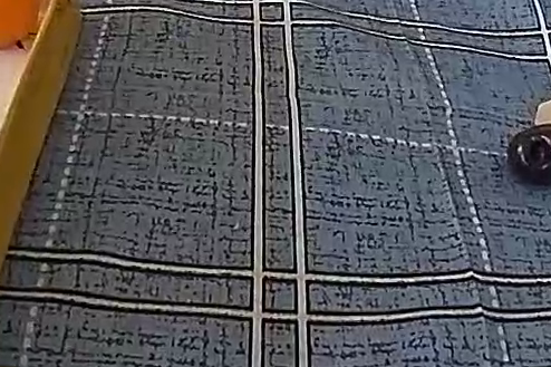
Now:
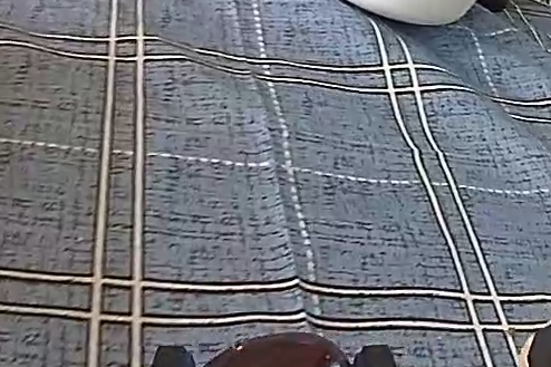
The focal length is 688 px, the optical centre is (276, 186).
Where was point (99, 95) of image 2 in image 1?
[247, 63]
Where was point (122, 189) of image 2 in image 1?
[279, 168]
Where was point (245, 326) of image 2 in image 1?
[419, 322]
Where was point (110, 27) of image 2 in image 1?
out of view
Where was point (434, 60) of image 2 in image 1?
out of view
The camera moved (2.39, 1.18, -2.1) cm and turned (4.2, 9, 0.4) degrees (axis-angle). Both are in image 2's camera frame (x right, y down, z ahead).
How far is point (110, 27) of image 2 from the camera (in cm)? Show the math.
Match in image 1: out of view, so can't triangulate
Depth ~ 35.9 cm
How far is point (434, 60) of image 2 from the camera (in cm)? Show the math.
Match in image 1: out of view, so can't triangulate
Depth ~ 40.6 cm
